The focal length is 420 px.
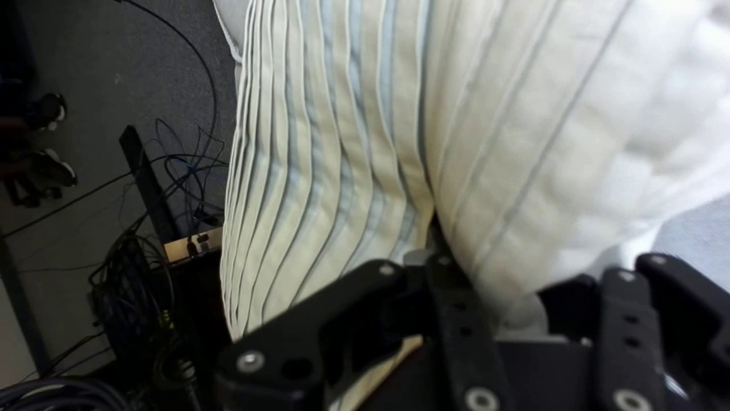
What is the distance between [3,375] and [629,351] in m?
2.828

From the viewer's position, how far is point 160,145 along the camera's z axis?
138.7 centimetres

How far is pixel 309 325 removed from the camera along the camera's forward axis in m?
0.096

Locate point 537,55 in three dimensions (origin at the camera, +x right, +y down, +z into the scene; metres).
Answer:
(0.043, -0.039, 0.107)

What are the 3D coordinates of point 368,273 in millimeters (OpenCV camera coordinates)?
(0, 19, 118)

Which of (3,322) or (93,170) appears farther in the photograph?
(3,322)

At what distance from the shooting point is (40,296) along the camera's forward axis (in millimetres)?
2283

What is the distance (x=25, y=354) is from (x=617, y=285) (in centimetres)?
284.8

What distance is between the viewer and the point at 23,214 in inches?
82.31

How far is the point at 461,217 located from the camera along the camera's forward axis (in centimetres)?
12.7

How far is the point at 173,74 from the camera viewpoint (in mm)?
1264

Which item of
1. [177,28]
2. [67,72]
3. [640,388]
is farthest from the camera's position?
[67,72]

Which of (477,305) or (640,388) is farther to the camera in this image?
(477,305)

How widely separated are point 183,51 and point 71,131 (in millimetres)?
843

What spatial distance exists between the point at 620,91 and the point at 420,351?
78 mm

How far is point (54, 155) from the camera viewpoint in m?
1.835

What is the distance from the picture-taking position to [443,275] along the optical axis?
0.118 m

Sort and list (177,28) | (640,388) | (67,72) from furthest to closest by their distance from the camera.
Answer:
(67,72) > (177,28) > (640,388)

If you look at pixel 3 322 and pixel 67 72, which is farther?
pixel 3 322

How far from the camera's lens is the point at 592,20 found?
0.101 metres

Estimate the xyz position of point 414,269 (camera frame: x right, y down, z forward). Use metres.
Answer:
(0.014, 0.020, 0.130)

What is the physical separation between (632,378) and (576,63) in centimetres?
7.2
